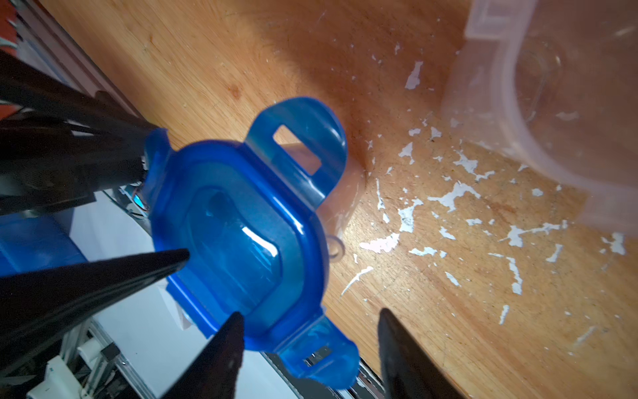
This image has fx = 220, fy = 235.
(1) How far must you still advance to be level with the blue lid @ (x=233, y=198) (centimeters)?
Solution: 0.9
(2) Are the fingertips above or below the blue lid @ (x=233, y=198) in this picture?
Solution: below
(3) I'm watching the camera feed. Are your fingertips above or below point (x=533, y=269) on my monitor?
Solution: below
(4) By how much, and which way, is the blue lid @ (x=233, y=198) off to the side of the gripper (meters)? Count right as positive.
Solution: -0.029
